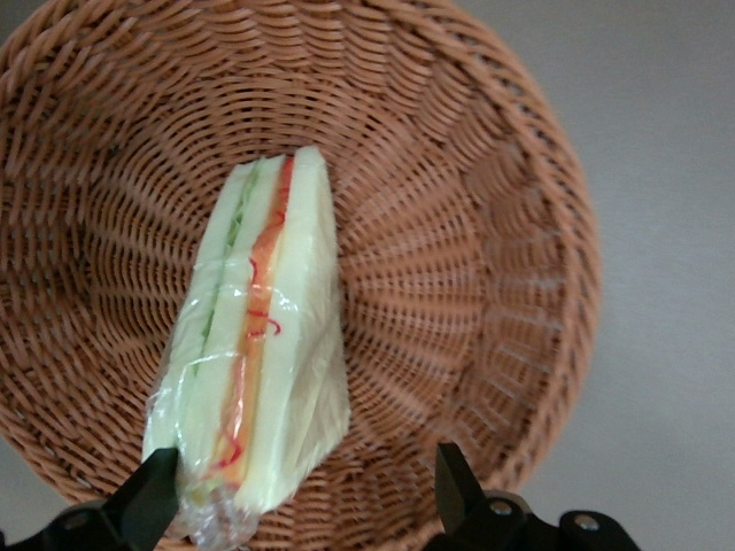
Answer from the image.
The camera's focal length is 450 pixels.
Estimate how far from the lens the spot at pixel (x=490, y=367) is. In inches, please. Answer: 9.1 inches
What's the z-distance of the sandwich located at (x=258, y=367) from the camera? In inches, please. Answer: 6.1 inches
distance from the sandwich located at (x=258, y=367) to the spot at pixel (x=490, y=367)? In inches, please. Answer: 5.1 inches
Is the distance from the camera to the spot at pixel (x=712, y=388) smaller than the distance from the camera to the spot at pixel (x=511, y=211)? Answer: no
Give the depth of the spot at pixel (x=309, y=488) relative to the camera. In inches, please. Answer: 10.0 inches
